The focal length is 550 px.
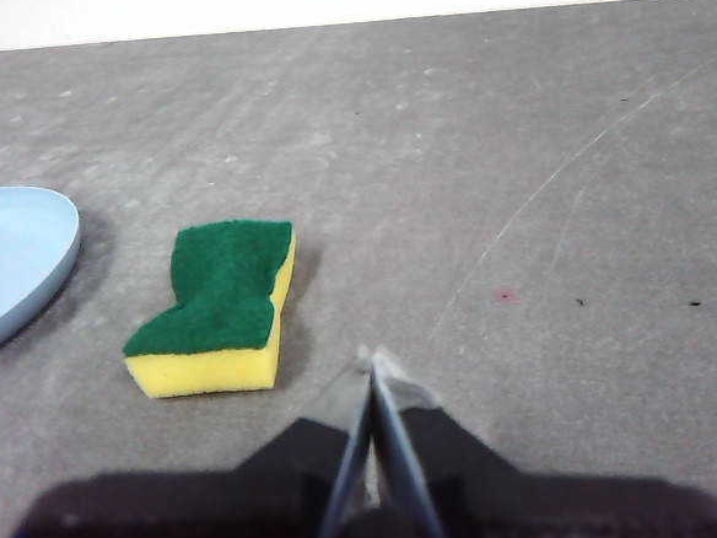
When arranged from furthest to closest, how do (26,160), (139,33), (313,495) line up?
1. (139,33)
2. (26,160)
3. (313,495)

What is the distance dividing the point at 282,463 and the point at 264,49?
687mm

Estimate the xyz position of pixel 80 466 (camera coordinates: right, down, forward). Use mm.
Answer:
(-121, 86, 248)

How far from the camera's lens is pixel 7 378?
29.6cm

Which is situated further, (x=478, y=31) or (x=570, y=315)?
(x=478, y=31)

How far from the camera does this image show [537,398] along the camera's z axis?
24.0 centimetres

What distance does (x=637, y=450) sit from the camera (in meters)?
0.216

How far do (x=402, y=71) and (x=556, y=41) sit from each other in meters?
0.167

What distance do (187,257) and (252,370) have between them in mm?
86

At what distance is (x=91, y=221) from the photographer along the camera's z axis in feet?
1.354

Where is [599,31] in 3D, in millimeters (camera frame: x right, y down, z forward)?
(257, -253, 581)

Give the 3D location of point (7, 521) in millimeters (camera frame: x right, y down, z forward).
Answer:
(-143, 103, 231)

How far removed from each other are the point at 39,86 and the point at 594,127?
2.113 feet

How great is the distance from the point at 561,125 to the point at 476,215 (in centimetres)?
13.7

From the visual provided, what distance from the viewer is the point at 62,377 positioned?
29.2 centimetres

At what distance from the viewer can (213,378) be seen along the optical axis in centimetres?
25.6

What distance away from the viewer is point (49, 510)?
0.054 meters

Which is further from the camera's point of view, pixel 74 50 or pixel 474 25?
pixel 74 50

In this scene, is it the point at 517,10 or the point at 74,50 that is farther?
the point at 74,50

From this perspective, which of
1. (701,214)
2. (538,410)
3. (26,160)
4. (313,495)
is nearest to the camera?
(313,495)

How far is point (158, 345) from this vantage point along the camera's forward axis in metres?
0.250

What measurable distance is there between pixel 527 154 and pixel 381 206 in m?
0.120

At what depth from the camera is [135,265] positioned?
1.187 ft
